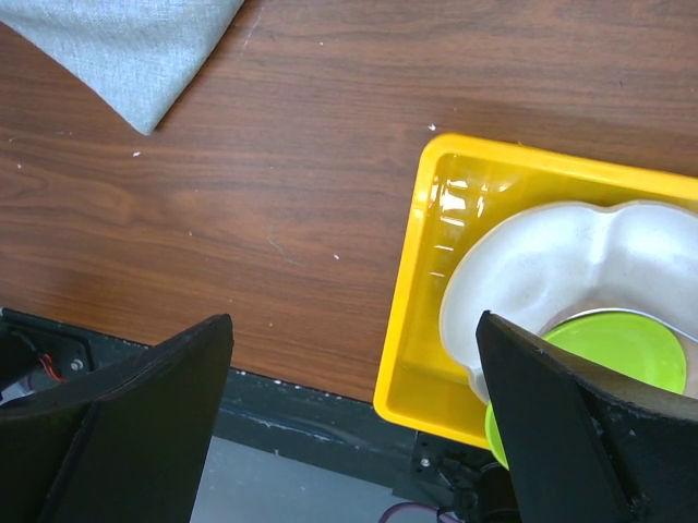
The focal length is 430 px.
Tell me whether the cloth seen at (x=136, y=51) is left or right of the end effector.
left

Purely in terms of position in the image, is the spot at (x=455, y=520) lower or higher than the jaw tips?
lower

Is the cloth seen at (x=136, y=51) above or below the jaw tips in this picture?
above

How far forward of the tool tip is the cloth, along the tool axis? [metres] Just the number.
0.285

